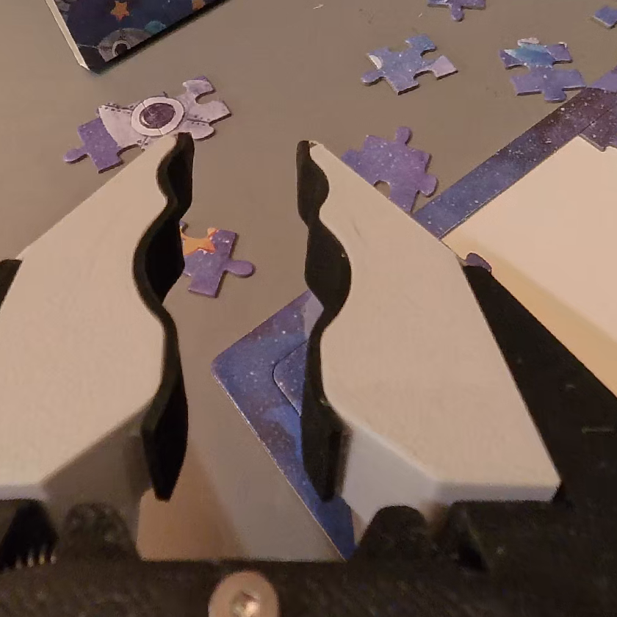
Operator: The surface at (544, 474) is how far from the camera?
A. 164 millimetres
B. 108 millimetres
C. 72 millimetres
D. 247 millimetres
Robot: C
Operator: The surface at (172, 294) is how far from the camera?
A. 399 millimetres
B. 212 millimetres
Robot: B
Operator: The surface at (53, 439) is how far from the camera?
A. 419 millimetres
B. 127 millimetres
C. 230 millimetres
D. 69 millimetres
Robot: D
Operator: The surface at (502, 323) is how far from the camera?
A. 290 millimetres
B. 195 millimetres
C. 132 millimetres
D. 89 millimetres
Robot: D
